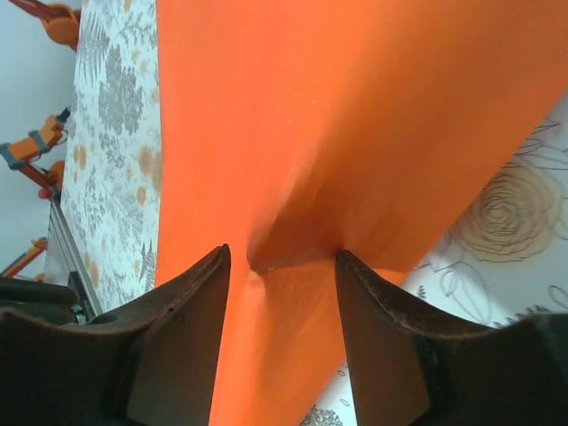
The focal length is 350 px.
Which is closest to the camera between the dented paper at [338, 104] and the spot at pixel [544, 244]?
the spot at pixel [544, 244]

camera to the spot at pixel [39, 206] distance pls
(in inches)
28.2 inches

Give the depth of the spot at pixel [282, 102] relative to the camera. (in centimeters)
16.8 centimeters

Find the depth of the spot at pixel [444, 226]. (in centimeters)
14.6 centimeters

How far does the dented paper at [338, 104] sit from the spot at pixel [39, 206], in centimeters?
77.3 centimeters

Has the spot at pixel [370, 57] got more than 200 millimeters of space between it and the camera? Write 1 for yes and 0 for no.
0

